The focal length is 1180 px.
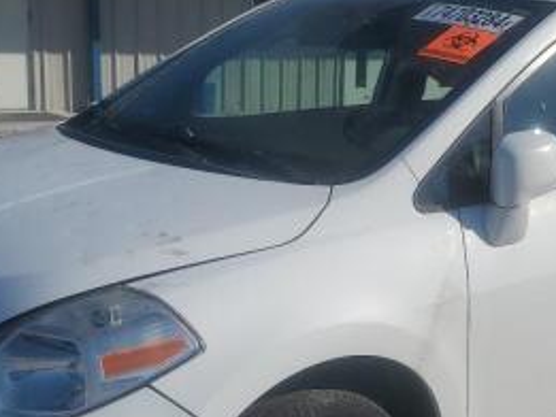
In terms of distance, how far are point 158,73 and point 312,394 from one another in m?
1.79

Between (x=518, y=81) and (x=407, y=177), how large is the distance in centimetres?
50

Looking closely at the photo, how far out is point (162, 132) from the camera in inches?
149

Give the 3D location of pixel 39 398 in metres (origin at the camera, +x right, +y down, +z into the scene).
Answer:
(-0.51, 0.41, 2.58)

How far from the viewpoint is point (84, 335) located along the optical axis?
2.63 metres

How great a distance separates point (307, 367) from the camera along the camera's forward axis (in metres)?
2.82

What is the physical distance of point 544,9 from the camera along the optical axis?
11.7 ft

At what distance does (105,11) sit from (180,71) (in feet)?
35.1

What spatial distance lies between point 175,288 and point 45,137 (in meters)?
1.44

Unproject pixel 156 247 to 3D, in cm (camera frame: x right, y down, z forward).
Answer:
(-28, 9, 283)

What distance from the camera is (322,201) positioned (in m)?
3.07

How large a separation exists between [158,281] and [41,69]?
12.1 metres

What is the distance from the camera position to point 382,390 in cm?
304

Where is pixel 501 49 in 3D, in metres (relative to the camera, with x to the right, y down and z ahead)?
(0.65, -0.46, 3.43)

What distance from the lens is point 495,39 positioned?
137 inches

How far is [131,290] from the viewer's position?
2.70 meters

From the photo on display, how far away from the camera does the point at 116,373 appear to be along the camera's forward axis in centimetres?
260
